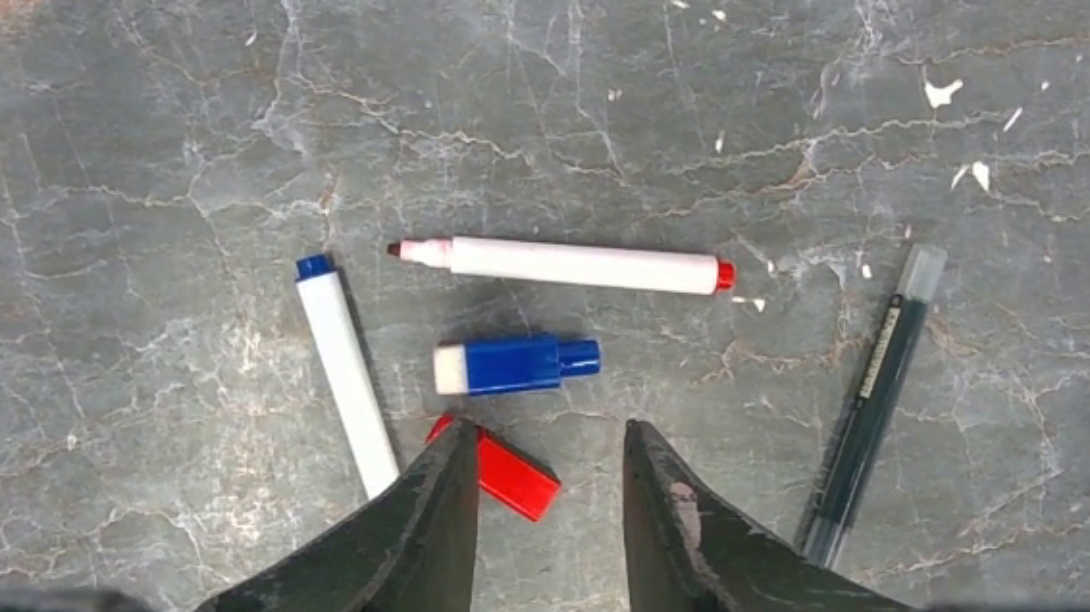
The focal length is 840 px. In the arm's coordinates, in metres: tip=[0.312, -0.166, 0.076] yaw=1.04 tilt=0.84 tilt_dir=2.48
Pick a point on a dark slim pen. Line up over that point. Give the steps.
Dark slim pen: pixel (832, 509)
Spot straight below the gripper: (514, 398)
Error right in the image ≈ 0.086 m
Error up in the image ≈ -0.032 m
Image right, in the arm's axes = (cos(yaw), sin(yaw)) = (cos(1.04), sin(1.04)) = (0.506, 0.862)
Image up, in the arm's axes = (-sin(yaw), cos(yaw)) = (-0.862, 0.506)
Move = error right × image right + error up × image up = 0.086 × (0.506, 0.862) + (-0.032) × (-0.862, 0.506) = (0.071, 0.058) m
Goal = tip + move = (0.312, -0.166) + (0.071, 0.058) = (0.383, -0.108) m
Distance to move = √(0.071² + 0.058²) = 0.092 m
Lined up before the move (within 0.02 m)? 0.092 ≥ 0.02, so no
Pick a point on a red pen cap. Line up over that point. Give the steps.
Red pen cap: pixel (515, 480)
Spot straight below the gripper: (514, 398)
Error right in the image ≈ -0.001 m
Error up in the image ≈ -0.019 m
Image right, in the arm's axes = (cos(yaw), sin(yaw)) = (cos(1.04), sin(1.04)) = (0.506, 0.862)
Image up, in the arm's axes = (-sin(yaw), cos(yaw)) = (-0.862, 0.506)
Move = error right × image right + error up × image up = -0.001 × (0.506, 0.862) + (-0.019) × (-0.862, 0.506) = (0.016, -0.010) m
Goal = tip + move = (0.312, -0.166) + (0.016, -0.010) = (0.328, -0.176) m
Distance to move = √(0.016² + (-0.010)²) = 0.019 m
Lined up before the move (within 0.02 m)? 0.019 < 0.02, so yes
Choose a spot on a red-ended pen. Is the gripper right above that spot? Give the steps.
Red-ended pen: pixel (698, 274)
Spot straight below the gripper: (514, 398)
Error right in the image ≈ 0.045 m
Error up in the image ≈ 0.031 m
Image right, in the arm's axes = (cos(yaw), sin(yaw)) = (cos(1.04), sin(1.04)) = (0.506, 0.862)
Image up, in the arm's axes = (-sin(yaw), cos(yaw)) = (-0.862, 0.506)
Move = error right × image right + error up × image up = 0.045 × (0.506, 0.862) + 0.031 × (-0.862, 0.506) = (-0.004, 0.054) m
Goal = tip + move = (0.312, -0.166) + (-0.004, 0.054) = (0.308, -0.112) m
Distance to move = √((-0.004)² + 0.054²) = 0.054 m
Lined up (within 0.02 m)? 0.054 ≥ 0.02, so no
